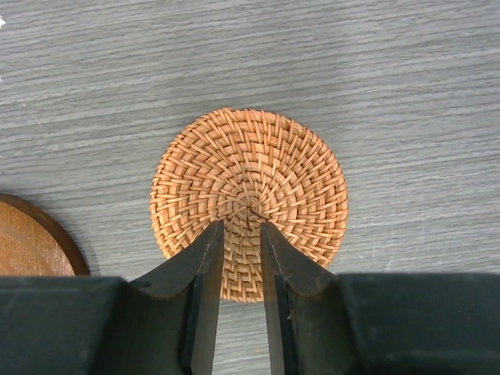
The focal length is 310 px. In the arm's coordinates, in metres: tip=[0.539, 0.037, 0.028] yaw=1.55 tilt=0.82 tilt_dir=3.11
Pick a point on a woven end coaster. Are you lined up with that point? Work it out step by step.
Woven end coaster: pixel (248, 167)
Going straight down, the gripper lands at: (241, 226)
Offset right in the picture: about 0.003 m
Offset up in the picture: about 0.029 m
Picture right, in the arm's axes = (cos(yaw), sin(yaw)) = (cos(1.55), sin(1.55)) = (0.021, 1.000)
Picture up, in the arm's axes = (-sin(yaw), cos(yaw)) = (-1.000, 0.021)
Move = offset right * picture right + offset up * picture up = 0.003 * (0.021, 1.000) + 0.029 * (-1.000, 0.021) = (-0.029, 0.004) m
New position = tip + move = (0.539, 0.037) + (-0.029, 0.004) = (0.510, 0.041) m
Distance to move = sqrt((-0.029)^2 + 0.004^2) = 0.029 m
Lined up (within 0.02 m)? 0.029 >= 0.02, so no
